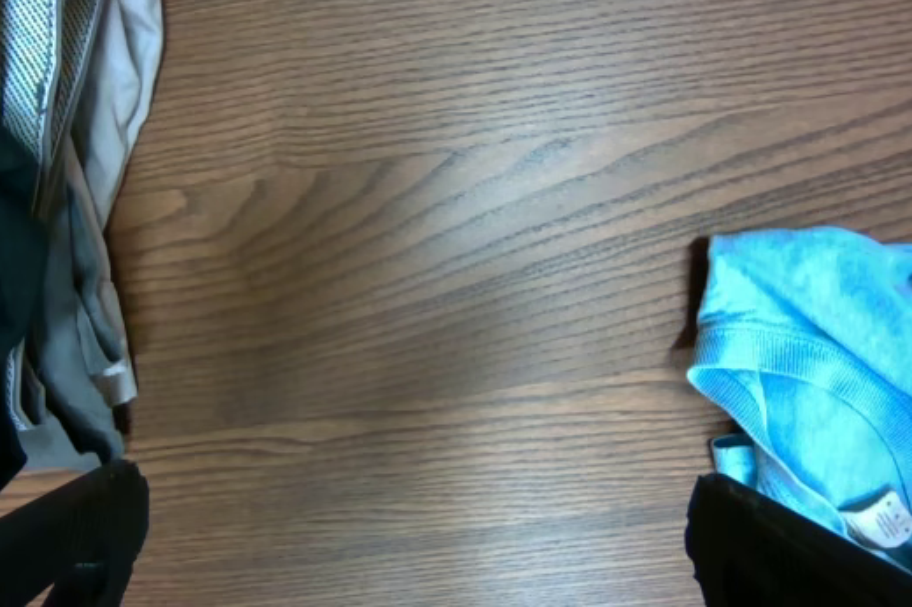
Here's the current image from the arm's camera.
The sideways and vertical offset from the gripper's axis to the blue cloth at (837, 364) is 185 millimetres to the right and 67 millimetres down.
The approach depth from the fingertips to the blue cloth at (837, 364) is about 141 millimetres.
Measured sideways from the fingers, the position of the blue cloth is 185 millimetres to the right.
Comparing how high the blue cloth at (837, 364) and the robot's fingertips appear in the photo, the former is higher.
